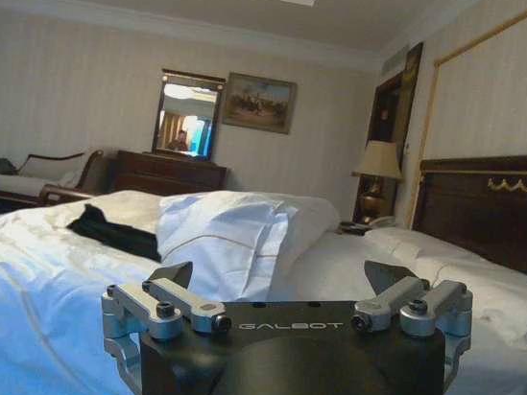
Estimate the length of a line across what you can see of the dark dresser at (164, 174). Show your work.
Physical size ≈ 111.7 cm
Edges: (117, 170), (224, 181)
Apparent size = √((224 - 117)² + (181 - 170)²) = 108 px
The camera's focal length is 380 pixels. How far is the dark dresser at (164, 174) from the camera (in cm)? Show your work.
Distance from the camera = focal length · physical size / apparent size = 380 · 111.7 / 108 = 393.0 cm
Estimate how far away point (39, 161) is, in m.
4.333
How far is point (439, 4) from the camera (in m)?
2.979
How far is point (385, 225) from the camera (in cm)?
286.8
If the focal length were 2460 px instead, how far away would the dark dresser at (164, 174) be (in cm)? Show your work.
Distance from the camera = focal length · physical size / apparent size = 2460 · 111.7 / 108 = 2544.3 cm
